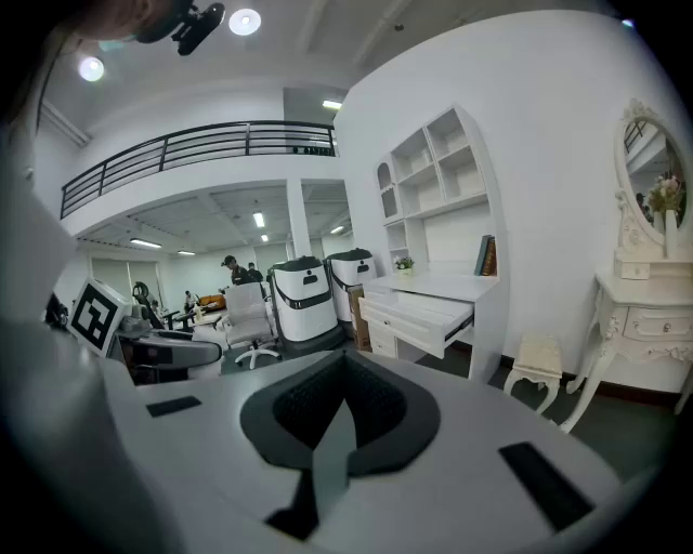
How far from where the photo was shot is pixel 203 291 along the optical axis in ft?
14.39

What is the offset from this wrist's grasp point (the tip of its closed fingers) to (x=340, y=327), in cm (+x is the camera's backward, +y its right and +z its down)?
(-176.9, -9.1, 58.6)

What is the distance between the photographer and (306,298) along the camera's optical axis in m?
1.61

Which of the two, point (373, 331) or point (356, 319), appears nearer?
point (373, 331)

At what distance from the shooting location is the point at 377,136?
1639 millimetres

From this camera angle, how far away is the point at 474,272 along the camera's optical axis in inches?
35.19

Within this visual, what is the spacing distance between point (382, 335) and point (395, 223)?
1006 millimetres

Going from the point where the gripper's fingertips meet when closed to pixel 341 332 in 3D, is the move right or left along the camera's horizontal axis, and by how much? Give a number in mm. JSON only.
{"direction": "left", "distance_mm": 78}

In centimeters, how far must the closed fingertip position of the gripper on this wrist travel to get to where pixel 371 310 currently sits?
82.8

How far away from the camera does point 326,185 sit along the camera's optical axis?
2936 mm

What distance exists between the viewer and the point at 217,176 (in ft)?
5.91

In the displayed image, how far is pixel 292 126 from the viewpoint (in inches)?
94.45

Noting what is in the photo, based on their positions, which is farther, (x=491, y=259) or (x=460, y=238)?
(x=460, y=238)

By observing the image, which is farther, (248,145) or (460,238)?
(248,145)

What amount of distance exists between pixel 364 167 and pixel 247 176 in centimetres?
170.2

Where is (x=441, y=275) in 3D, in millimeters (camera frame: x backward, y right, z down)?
(-1180, 716, 19)

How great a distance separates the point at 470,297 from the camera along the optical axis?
62.6 centimetres

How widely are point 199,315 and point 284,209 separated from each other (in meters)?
3.03

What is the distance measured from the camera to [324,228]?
4.90m

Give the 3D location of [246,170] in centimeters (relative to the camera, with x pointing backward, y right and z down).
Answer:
(-197.4, -151.9, -152.2)

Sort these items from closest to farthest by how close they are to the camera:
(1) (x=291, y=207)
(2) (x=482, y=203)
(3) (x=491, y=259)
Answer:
(3) (x=491, y=259) → (2) (x=482, y=203) → (1) (x=291, y=207)

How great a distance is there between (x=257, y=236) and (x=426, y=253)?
4.47 meters

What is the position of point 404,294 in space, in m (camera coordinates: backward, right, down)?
(-1.068, 0.372, 0.147)

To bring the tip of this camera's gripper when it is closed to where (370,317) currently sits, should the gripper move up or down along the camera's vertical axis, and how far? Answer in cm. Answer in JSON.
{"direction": "down", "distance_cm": 20.7}

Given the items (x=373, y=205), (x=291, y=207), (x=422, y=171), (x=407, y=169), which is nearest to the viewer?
(x=422, y=171)

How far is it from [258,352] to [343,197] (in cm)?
378.9

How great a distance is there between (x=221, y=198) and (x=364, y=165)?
273.5cm
